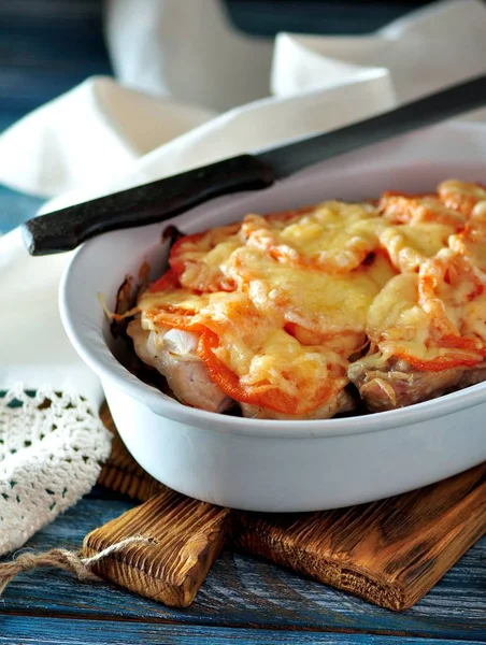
What's the camera's distance to the dark knife handle? No need to be exact. Say it as you would aloud. Answer: Six hundred forty-seven millimetres
What's the distance from my viewpoint to pixel (173, 331)? No need to be exact. Say it as you would aloud. Answer: Five hundred ninety-one millimetres
Any idea how far pixel (128, 326) is from the dark knife handle seen at (144, 204)? No need to be exact. Say it as you would aloud. Answer: Fifty-nine millimetres
